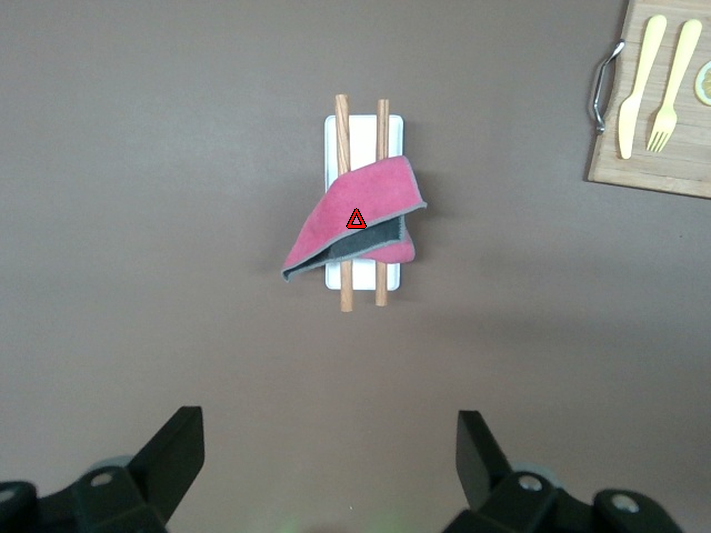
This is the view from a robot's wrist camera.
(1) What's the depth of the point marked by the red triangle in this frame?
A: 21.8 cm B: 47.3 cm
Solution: B
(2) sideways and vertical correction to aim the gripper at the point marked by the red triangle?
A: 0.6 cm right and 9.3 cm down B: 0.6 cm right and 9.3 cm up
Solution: B
